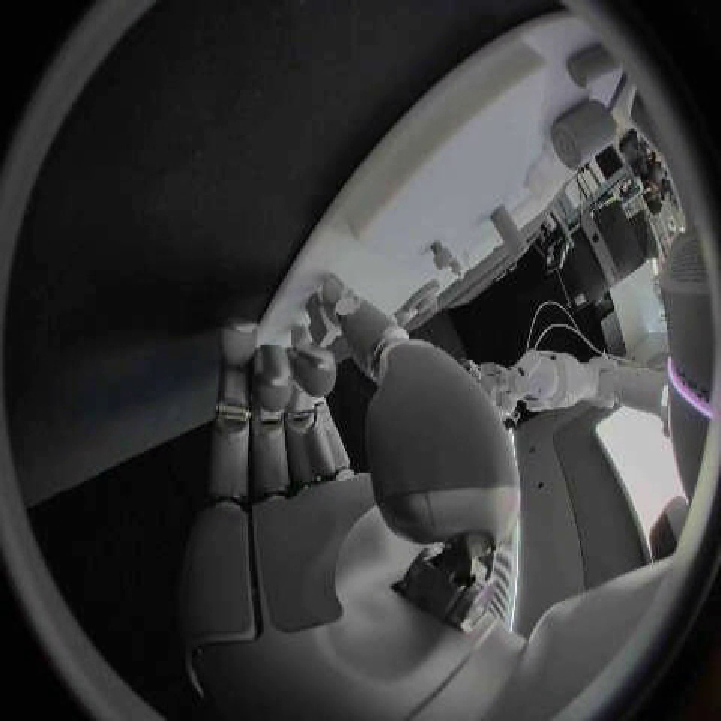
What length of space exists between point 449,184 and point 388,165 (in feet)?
0.109

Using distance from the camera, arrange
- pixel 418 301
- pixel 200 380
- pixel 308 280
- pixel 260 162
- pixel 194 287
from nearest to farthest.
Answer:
pixel 260 162, pixel 194 287, pixel 308 280, pixel 200 380, pixel 418 301

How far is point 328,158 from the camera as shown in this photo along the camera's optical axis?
0.063 m

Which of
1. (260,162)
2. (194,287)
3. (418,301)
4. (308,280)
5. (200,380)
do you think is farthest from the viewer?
(418,301)

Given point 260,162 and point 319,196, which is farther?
point 319,196

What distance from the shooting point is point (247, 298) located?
0.341ft

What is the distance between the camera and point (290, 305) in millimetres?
124

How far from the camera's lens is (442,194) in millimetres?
80

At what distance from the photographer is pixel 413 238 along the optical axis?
0.354 feet

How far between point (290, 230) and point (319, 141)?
0.036 metres

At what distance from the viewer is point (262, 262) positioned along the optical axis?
89mm

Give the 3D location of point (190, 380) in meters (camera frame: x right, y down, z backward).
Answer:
(-0.130, 0.013, -0.129)

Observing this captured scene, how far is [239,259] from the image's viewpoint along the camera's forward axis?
0.260ft

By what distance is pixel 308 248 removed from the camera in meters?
0.094

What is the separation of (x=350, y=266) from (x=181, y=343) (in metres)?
0.111

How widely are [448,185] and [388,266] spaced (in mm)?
77

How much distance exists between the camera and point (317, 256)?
0.327 ft

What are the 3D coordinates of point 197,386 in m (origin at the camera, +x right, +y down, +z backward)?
(-0.134, 0.018, -0.144)

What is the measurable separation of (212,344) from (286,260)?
2.74 inches

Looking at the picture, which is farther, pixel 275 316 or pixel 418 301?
pixel 418 301

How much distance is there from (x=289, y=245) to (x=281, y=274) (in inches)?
0.72

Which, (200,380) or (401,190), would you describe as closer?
(401,190)

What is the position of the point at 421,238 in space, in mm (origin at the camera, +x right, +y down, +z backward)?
(41, -60, -113)
